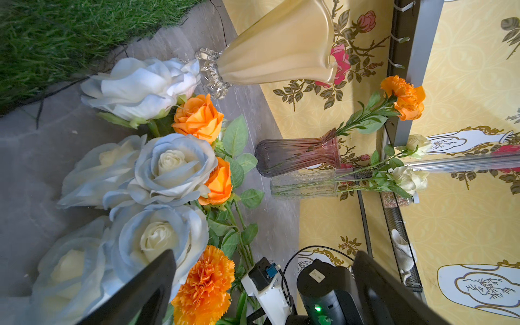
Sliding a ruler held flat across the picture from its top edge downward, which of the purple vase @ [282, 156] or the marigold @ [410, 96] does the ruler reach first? the marigold
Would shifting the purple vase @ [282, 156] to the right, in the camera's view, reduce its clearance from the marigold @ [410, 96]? yes
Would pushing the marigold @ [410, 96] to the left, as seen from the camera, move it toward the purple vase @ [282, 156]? yes
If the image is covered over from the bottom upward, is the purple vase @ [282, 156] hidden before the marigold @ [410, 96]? yes
